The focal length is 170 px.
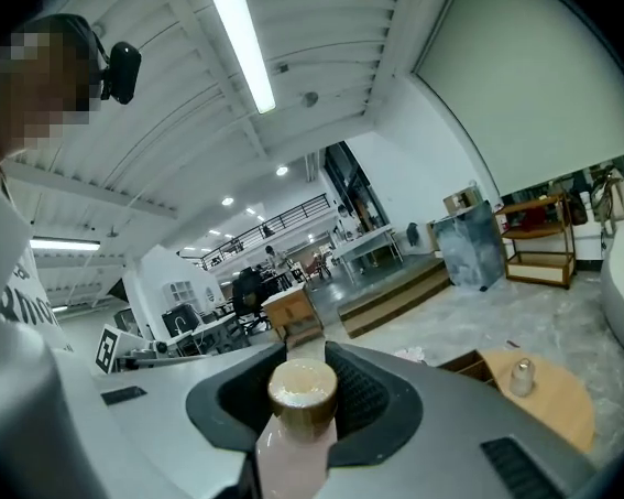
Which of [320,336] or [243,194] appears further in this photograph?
[243,194]

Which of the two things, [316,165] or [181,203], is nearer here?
[181,203]

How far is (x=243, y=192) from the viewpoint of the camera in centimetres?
475.3

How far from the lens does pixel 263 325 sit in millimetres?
2855

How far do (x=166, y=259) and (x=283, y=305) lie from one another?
184.65 inches

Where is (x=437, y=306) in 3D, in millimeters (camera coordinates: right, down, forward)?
(1374, 602, 1508)

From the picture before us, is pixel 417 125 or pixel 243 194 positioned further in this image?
pixel 243 194

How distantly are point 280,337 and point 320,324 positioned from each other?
626 millimetres

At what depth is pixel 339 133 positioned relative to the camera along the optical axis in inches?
101.32

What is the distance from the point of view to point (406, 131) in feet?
6.583

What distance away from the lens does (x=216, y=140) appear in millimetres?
1724

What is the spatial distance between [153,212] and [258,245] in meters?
3.513

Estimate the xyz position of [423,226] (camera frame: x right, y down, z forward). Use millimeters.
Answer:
(1925, -418, 2588)

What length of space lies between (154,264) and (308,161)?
18.298 feet

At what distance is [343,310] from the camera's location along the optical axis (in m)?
2.233

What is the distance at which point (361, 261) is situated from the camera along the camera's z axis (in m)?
3.839

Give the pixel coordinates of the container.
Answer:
(288, 452)

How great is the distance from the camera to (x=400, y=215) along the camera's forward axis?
3286 millimetres
